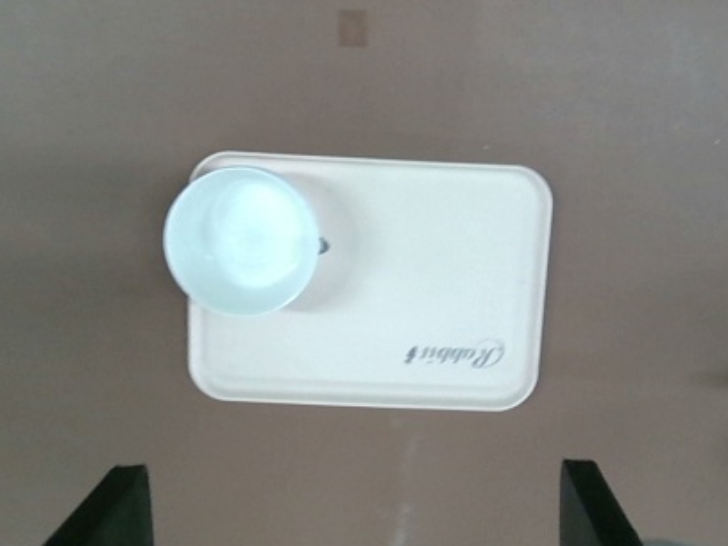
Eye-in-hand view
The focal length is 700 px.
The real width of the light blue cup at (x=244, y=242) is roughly 12.1cm.
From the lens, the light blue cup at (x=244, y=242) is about 58.0cm away.
